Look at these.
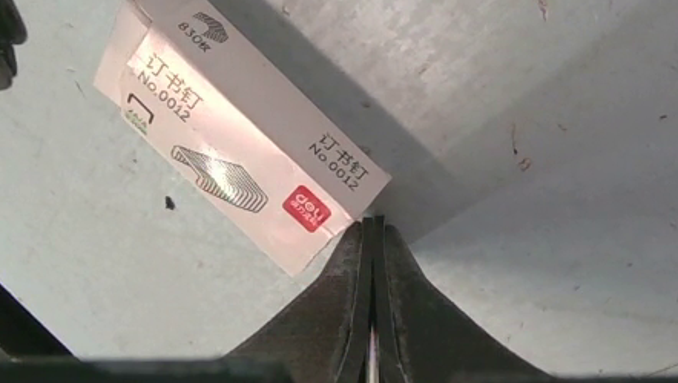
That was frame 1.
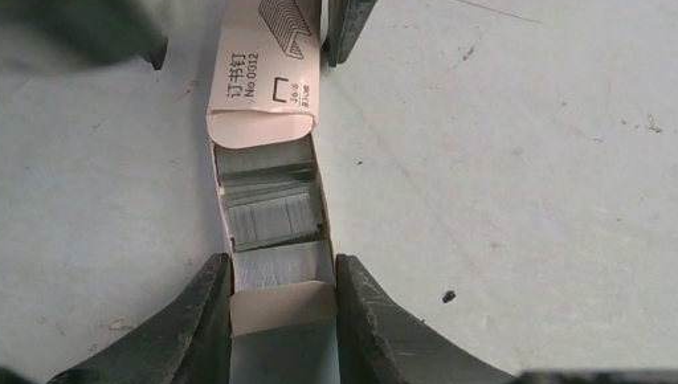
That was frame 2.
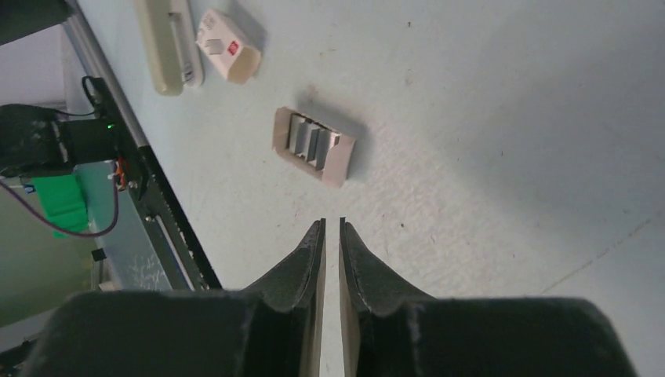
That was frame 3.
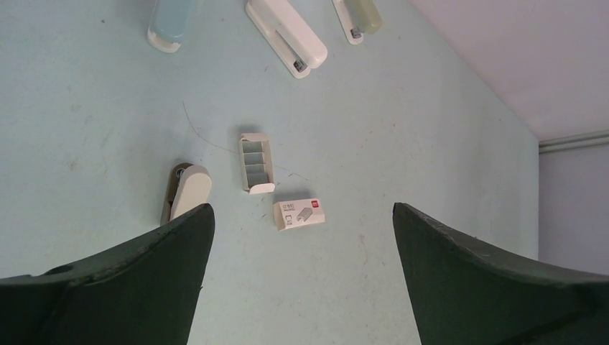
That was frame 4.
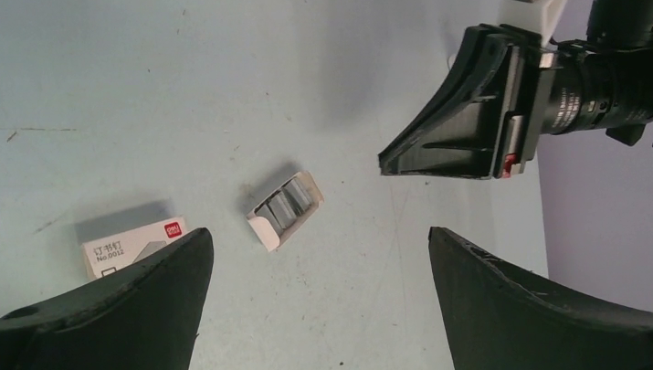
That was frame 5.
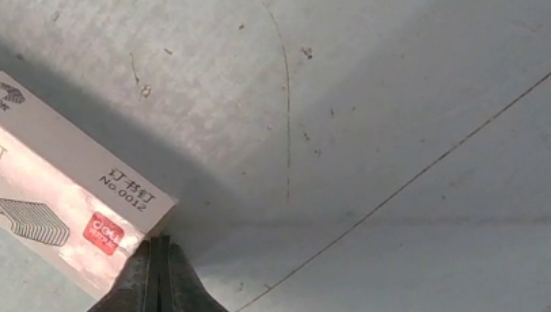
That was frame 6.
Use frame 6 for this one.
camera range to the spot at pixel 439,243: 13.0 centimeters.
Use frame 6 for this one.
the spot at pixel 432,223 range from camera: 12.8 centimeters.
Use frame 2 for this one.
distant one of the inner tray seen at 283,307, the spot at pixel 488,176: The spot at pixel 488,176.
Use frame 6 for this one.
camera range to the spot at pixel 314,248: 13.8 centimeters.
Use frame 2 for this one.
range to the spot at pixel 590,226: 16.6 centimeters.
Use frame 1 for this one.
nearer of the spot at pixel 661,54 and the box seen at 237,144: The spot at pixel 661,54.
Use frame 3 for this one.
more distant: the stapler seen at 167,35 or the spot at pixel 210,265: The spot at pixel 210,265.
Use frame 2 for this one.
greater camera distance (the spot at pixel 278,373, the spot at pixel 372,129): The spot at pixel 372,129.
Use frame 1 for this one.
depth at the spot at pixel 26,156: 19.8 centimeters.
